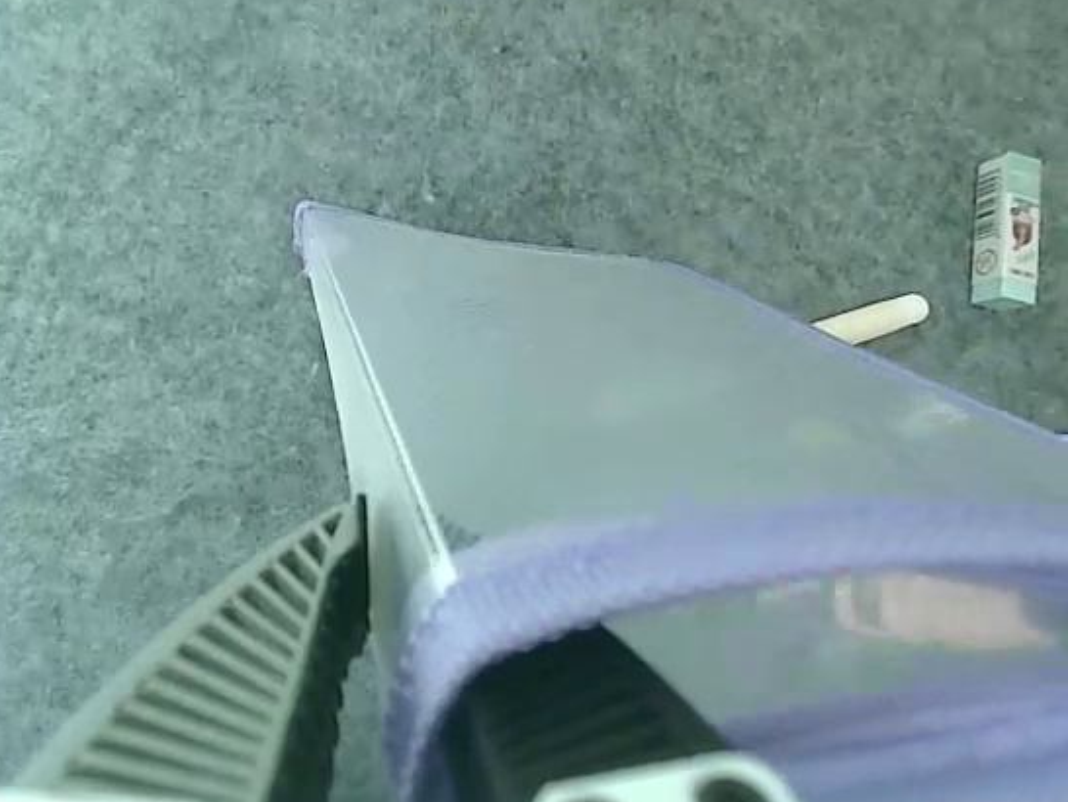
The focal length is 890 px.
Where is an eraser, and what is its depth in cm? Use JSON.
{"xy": [1006, 233], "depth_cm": 30.1}
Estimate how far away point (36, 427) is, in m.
0.241
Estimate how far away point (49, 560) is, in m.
0.244
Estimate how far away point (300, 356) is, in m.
0.254
